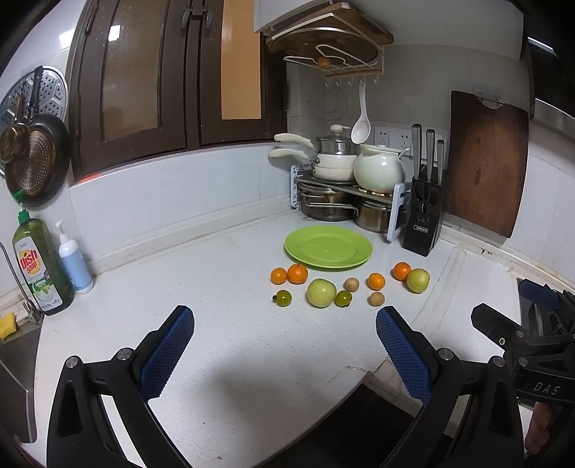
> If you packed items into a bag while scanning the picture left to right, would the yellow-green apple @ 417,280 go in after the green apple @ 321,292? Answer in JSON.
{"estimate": "yes"}
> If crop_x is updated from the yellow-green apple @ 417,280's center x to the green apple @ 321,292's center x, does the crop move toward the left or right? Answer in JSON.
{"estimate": "left"}
